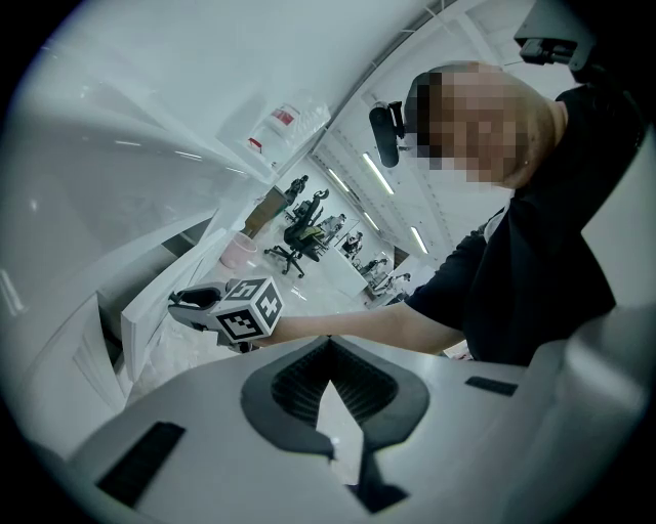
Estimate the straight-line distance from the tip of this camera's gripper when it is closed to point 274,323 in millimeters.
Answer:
148

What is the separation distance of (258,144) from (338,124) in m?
3.801

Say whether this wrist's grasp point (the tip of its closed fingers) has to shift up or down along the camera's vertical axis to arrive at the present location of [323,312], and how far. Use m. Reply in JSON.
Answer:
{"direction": "down", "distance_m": 0.646}

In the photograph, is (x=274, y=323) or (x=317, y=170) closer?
(x=274, y=323)

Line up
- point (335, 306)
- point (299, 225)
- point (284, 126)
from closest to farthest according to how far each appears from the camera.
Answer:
1. point (284, 126)
2. point (299, 225)
3. point (335, 306)

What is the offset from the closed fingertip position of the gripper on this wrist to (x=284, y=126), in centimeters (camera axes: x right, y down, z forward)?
(-23.2, -75.9, 52.0)

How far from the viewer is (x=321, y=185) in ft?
17.033

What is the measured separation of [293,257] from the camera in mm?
2276

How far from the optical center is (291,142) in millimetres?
704

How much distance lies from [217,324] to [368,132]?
394.8 cm

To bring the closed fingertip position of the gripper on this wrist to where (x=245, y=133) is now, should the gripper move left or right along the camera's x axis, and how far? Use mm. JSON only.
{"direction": "left", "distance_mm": 495}

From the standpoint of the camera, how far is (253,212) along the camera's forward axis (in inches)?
64.48

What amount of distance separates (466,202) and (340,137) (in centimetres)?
343.7

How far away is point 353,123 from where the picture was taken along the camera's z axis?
2.726 meters

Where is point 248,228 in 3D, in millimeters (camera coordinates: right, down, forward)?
(-947, -405, 1711)

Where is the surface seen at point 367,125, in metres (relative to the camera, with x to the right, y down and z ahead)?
(0.810, -2.814, 2.496)

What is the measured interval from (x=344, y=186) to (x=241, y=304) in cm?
568.5

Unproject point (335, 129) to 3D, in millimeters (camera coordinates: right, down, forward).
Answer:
(210, -3549, 3360)

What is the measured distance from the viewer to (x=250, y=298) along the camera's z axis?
0.188m

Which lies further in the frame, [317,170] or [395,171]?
[317,170]

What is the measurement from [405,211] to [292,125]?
4658mm

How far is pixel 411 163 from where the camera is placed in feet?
7.867

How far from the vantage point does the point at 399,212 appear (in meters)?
4.842

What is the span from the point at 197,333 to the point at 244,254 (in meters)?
0.725

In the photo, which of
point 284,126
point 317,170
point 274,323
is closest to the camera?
point 274,323

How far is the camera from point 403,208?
4.376 m

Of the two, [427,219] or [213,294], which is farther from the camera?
[427,219]
